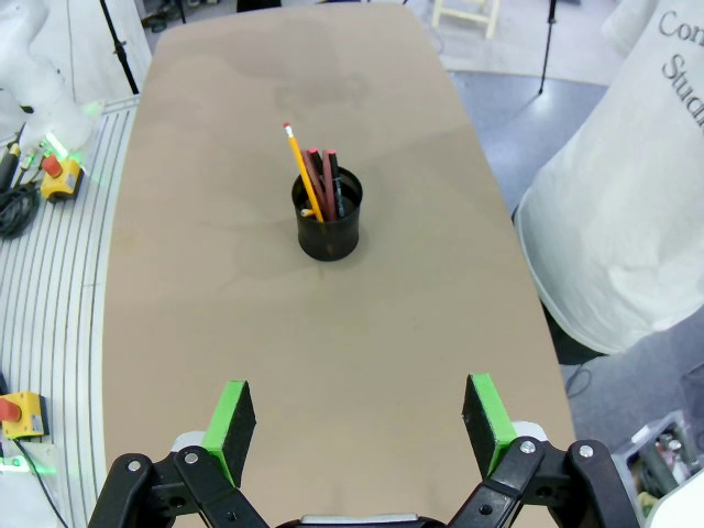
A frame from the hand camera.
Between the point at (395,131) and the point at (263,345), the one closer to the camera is the point at (263,345).
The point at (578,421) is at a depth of 51.5 in.
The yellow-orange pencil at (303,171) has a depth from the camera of 17.5 in.
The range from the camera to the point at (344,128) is 24.7 in.
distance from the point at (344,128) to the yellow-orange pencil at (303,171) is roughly 8.8 in
